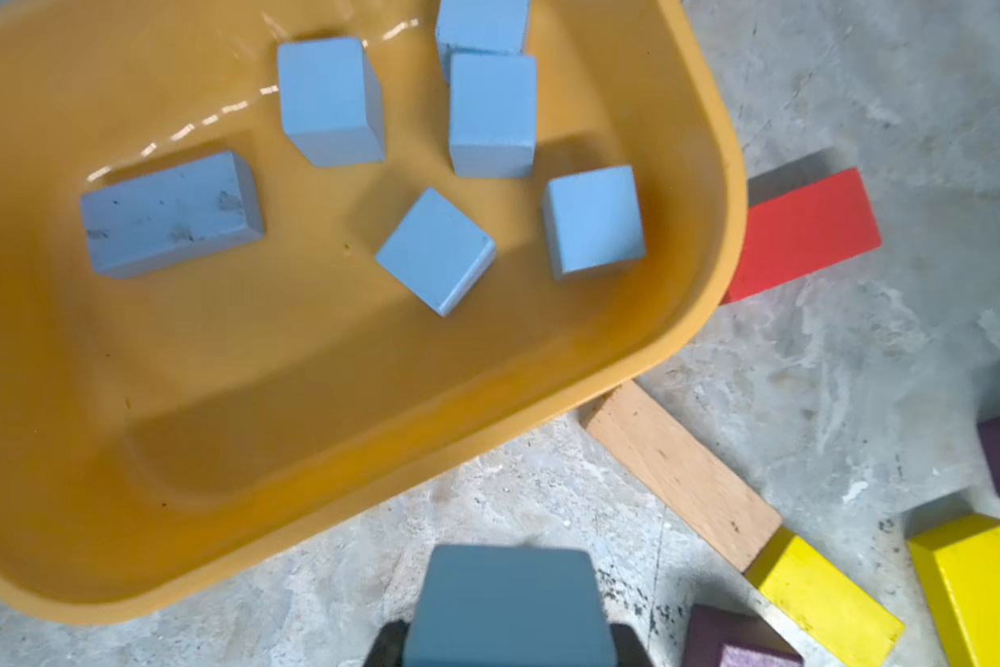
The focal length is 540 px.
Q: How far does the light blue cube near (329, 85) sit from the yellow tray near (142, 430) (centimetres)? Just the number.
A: 14.4
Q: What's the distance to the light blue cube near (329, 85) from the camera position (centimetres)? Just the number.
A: 18.7
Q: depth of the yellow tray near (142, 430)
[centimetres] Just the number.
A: 21.2
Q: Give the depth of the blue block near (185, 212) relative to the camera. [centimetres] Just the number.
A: 20.0
